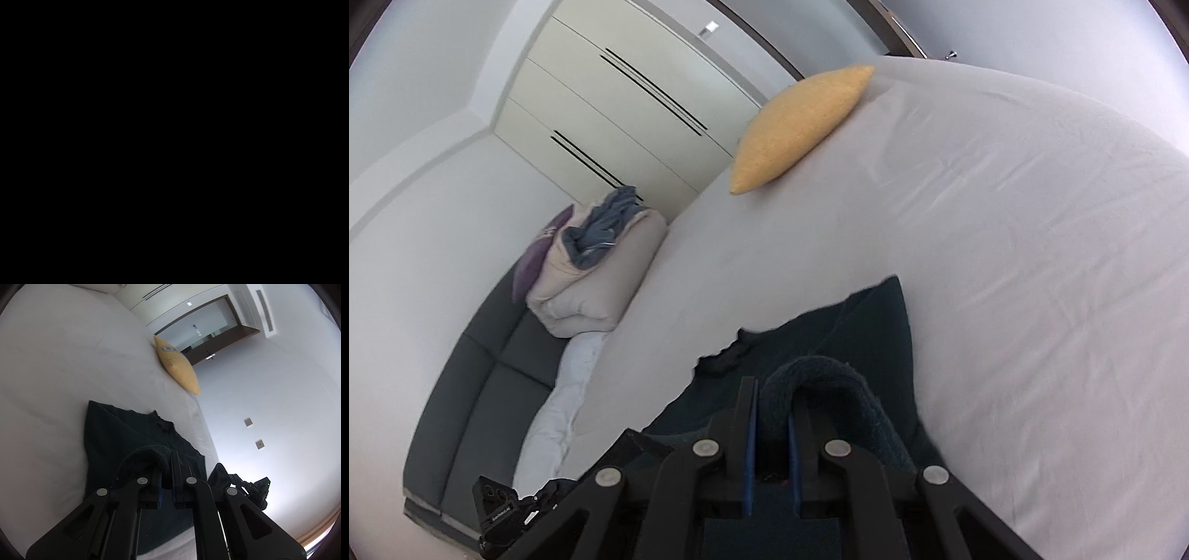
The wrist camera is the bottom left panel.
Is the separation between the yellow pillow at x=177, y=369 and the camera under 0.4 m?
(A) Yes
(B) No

(B)

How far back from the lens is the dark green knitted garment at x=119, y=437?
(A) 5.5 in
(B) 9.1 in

(B)

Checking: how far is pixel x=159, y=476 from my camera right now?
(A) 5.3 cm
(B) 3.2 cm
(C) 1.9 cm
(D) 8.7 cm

(D)

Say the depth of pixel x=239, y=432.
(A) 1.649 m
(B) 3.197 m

(A)

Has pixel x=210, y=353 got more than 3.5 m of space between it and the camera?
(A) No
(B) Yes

(A)

